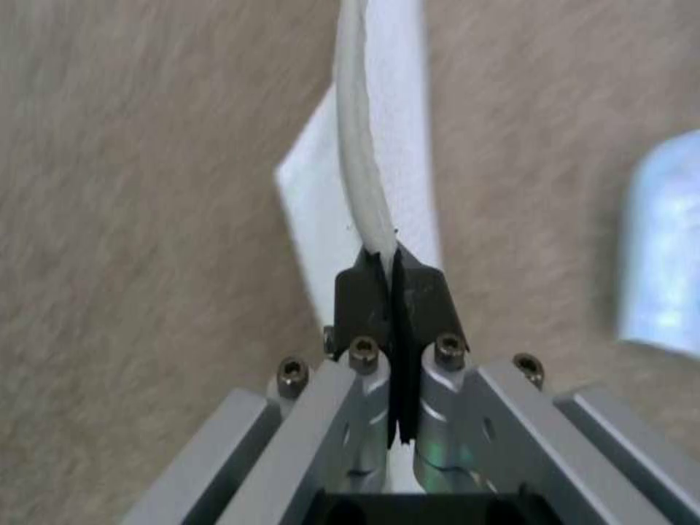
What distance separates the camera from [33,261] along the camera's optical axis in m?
0.180

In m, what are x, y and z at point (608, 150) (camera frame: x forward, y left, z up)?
(0.230, -0.167, 0.055)

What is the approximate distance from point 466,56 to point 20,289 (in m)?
0.270

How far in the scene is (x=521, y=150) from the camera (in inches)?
8.66

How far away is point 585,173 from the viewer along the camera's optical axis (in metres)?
0.223

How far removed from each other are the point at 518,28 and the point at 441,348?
225mm

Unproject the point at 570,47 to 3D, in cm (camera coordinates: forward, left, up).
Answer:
(24.4, -15.1, 11.2)

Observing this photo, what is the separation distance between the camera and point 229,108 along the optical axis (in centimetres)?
19.8

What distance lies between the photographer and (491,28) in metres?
0.236

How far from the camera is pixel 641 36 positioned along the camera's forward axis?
0.257m

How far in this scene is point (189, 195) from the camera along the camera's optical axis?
0.190 metres

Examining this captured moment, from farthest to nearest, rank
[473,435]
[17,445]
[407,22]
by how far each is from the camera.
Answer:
[407,22] → [17,445] → [473,435]

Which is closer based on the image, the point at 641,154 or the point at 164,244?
the point at 164,244

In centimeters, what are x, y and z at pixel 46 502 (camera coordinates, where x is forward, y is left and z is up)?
(16.7, 14.5, -8.5)

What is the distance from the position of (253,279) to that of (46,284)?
105 mm

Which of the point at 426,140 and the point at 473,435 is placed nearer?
the point at 473,435

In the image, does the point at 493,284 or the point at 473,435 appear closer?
the point at 473,435

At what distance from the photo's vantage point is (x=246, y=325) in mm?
181

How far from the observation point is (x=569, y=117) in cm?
23.1

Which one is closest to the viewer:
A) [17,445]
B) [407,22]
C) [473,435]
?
[473,435]

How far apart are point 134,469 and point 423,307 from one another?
0.158m

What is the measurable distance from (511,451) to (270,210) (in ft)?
0.503

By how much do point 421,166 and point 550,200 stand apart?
0.263ft
